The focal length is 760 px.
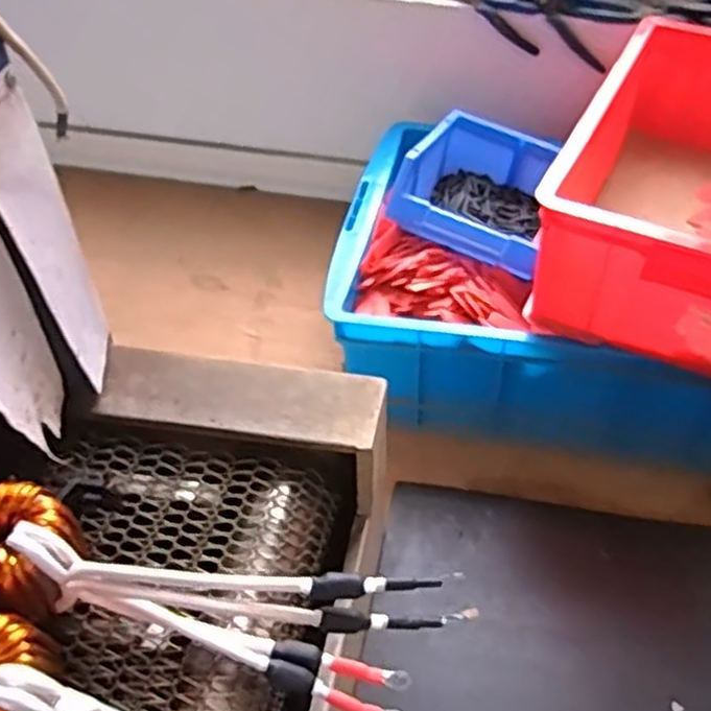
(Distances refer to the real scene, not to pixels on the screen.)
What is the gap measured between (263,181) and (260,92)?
0.442 feet

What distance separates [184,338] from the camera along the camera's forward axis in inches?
37.09

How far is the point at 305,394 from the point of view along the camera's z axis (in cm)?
58.2

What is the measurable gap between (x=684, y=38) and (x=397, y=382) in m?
0.507

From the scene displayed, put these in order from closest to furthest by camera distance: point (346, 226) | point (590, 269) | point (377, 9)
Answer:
point (590, 269), point (346, 226), point (377, 9)

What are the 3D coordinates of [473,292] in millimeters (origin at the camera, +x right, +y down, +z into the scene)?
(121, -63, 772)

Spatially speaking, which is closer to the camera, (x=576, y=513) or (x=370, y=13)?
(x=576, y=513)

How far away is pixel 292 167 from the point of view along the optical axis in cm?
114.7

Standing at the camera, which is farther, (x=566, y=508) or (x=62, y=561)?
(x=566, y=508)

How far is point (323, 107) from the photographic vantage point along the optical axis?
1086mm

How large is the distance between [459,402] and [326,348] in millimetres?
233

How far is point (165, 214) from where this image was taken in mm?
1134

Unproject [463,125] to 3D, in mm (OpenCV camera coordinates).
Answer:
(126, -265, 888)

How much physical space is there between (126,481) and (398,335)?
294mm

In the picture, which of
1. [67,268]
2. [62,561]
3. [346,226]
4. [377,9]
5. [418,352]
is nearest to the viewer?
[62,561]

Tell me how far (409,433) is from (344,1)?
0.558 metres

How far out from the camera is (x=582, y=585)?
70.4 cm

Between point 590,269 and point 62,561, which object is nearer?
point 62,561

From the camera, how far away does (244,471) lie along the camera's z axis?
565mm

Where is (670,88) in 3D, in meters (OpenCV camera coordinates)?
(0.366, -0.310, 0.873)

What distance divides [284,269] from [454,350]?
1.293 feet

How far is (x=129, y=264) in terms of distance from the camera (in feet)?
3.392

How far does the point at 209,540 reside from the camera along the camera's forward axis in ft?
1.736
